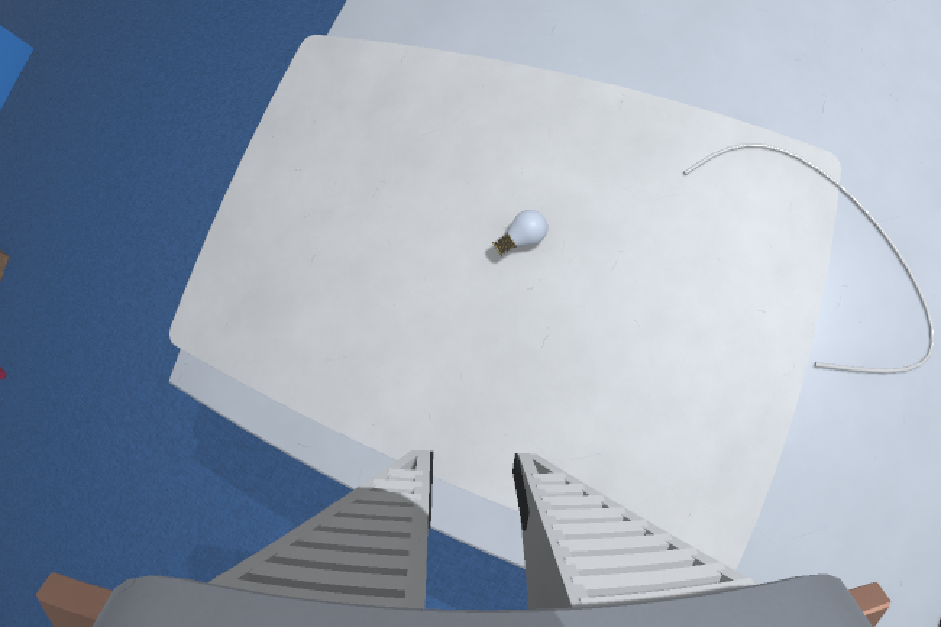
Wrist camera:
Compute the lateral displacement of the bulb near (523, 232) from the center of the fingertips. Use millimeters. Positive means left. -45
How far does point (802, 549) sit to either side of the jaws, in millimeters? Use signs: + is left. -227
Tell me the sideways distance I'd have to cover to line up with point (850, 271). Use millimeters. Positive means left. -272
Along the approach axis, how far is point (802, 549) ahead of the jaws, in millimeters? 110
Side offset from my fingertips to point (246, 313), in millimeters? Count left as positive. 158
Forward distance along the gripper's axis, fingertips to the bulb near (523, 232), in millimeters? 243
